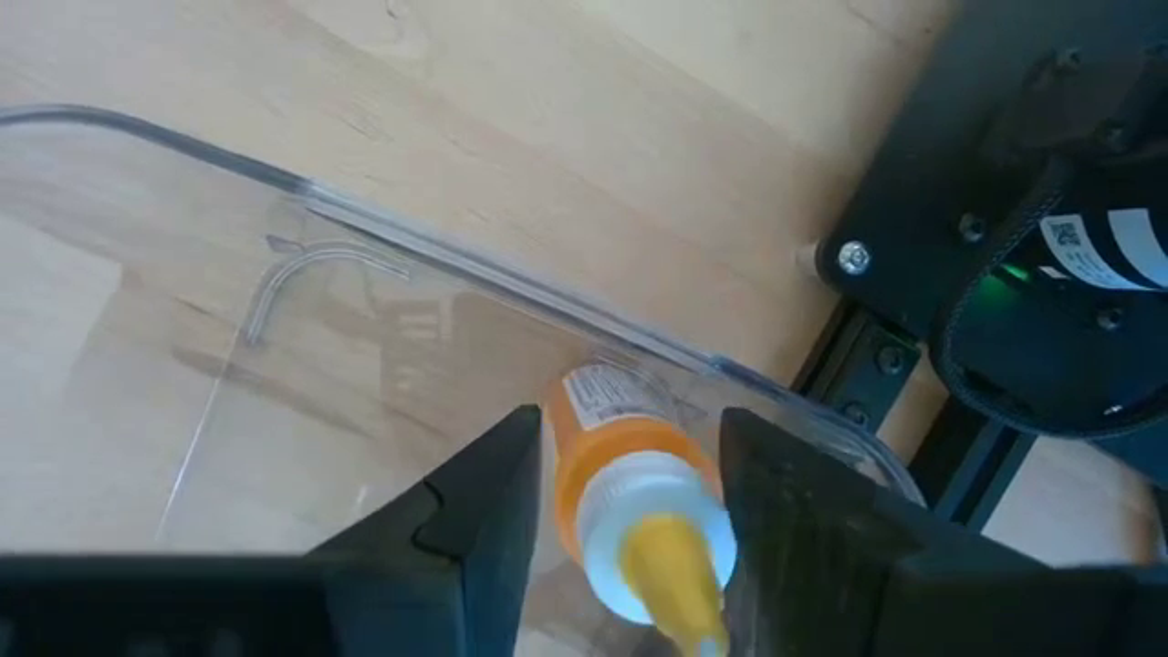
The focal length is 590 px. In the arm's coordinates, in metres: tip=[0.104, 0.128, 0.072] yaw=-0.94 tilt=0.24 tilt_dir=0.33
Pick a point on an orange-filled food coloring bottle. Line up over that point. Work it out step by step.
Orange-filled food coloring bottle: at (621, 455)
Spot straight below the gripper: (629, 411)
Error right in the picture ≈ -0.003 m
Error up in the picture ≈ -0.005 m
Picture right, in the arm's axes = (cos(yaw), sin(yaw)) = (cos(-0.94), sin(-0.94)) = (0.590, -0.808)
Picture up, in the arm's axes = (-sin(yaw), cos(yaw)) = (0.808, 0.590)
Move = error right · picture right + error up · picture up = -0.003 · (0.590, -0.808) + (-0.005) · (0.808, 0.590) = (-0.006, -0.001) m
Target = tip + move = (0.104, 0.128) + (-0.006, -0.001) = (0.098, 0.127) m
Distance to move = √((-0.006)² + (-0.001)²) = 0.006 m
Lined up already (within 0.02 m)? 0.006 < 0.02, so yes
